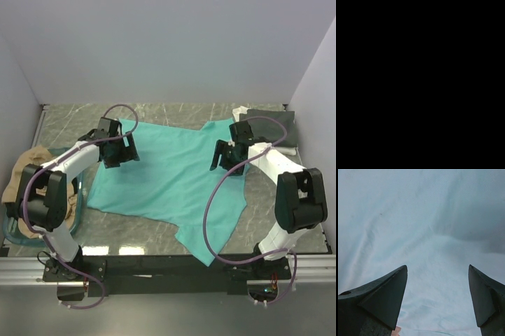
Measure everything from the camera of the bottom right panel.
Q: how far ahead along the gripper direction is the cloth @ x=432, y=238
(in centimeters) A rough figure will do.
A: 5
